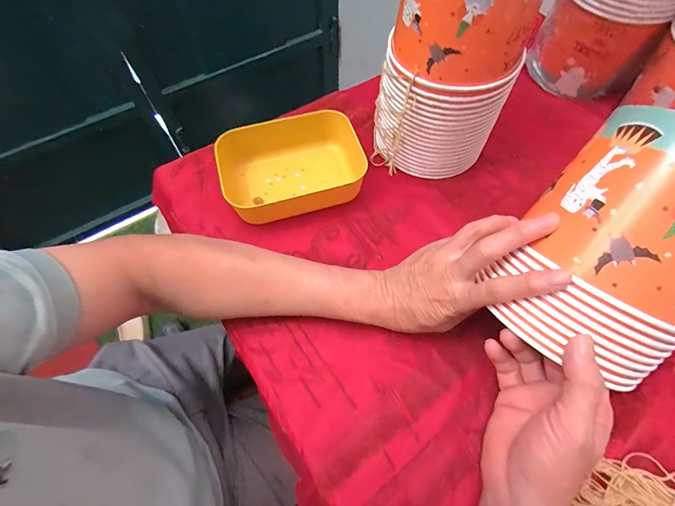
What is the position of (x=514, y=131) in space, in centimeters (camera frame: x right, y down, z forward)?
(29.1, -20.0, 55.6)

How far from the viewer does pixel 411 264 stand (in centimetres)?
36.6

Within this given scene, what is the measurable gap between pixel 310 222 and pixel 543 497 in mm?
369

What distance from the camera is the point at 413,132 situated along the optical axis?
45.1 cm

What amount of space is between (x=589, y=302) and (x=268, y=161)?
435mm

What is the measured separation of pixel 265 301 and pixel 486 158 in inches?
15.78

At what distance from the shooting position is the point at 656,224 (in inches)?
9.59

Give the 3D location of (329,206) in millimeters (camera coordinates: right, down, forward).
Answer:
(-11, -65, 481)

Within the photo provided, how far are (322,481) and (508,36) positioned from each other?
48.3 cm

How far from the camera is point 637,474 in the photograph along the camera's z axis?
13.08 inches

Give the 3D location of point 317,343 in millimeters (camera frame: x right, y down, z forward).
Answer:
(-24, 106, 396)

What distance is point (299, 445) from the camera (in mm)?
353

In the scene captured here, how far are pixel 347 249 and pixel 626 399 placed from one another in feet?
1.167

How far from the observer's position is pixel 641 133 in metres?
0.256

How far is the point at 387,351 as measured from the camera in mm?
394

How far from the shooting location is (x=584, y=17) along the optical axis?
507 mm

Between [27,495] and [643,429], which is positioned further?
[643,429]

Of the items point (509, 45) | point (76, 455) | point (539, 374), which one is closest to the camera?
point (76, 455)

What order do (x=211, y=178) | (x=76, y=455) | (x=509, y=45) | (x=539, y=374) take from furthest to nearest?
(x=211, y=178) > (x=509, y=45) > (x=539, y=374) > (x=76, y=455)

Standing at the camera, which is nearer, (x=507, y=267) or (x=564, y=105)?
(x=507, y=267)

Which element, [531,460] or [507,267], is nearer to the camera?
[531,460]

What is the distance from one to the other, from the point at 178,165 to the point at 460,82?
417 mm

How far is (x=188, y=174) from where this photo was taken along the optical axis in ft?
1.684
